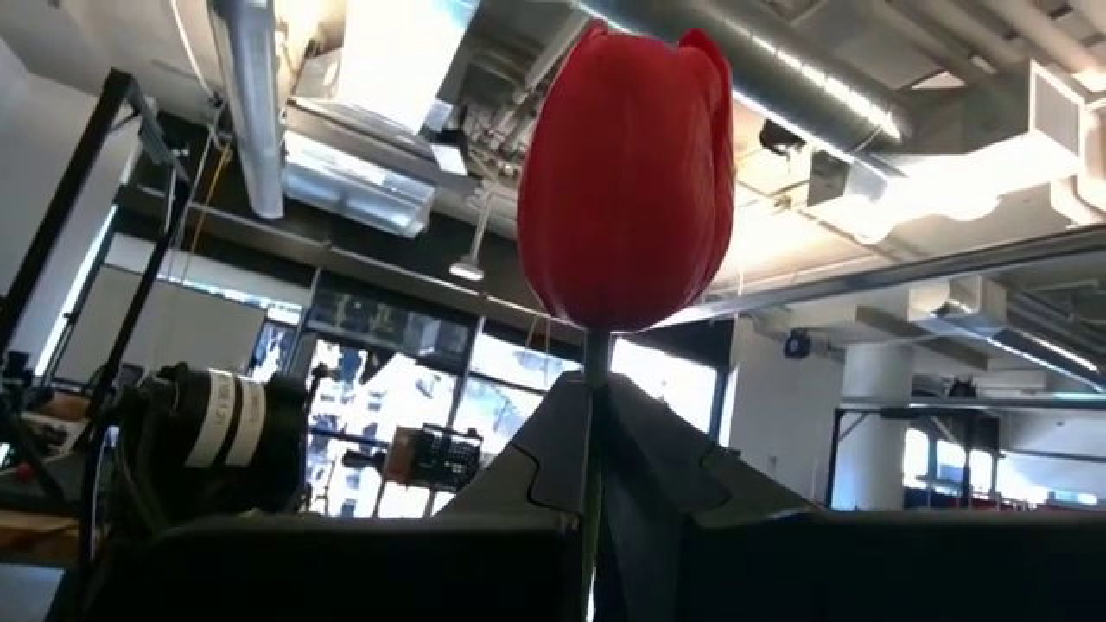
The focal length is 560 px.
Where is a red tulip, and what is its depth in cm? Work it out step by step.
Position in the image: (628, 173)
Endpoints: (619, 330), (634, 36)
Apparent size = √((634 − 619)² + (330 − 36)²) = 294 px
Physical size ≈ 4.9 cm
Distance from the camera = focal length × physical size / apparent size = 560 × 4.9 / 294 = 9.3 cm
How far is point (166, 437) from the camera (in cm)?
27.5
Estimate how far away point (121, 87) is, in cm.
140.7
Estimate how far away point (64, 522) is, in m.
1.163
